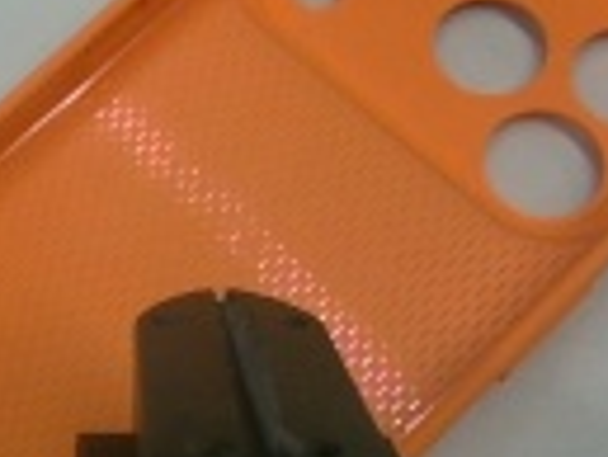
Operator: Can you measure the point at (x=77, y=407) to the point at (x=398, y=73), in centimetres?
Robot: approx 6.9cm
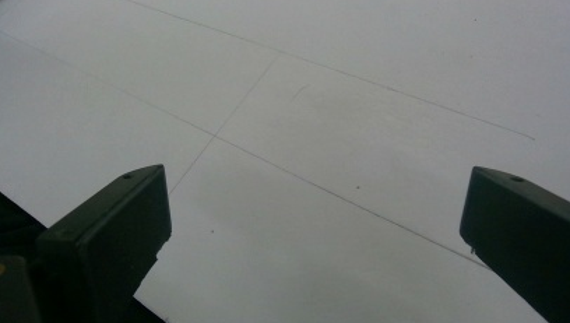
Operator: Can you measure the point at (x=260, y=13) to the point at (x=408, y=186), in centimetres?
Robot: approx 20.2cm
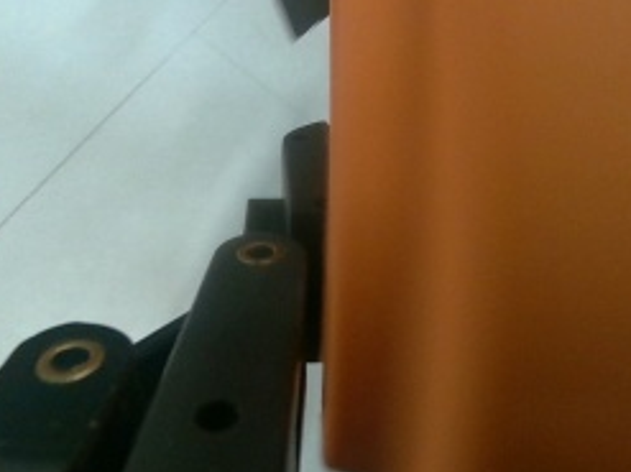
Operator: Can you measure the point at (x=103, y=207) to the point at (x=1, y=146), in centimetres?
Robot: approx 4.5cm
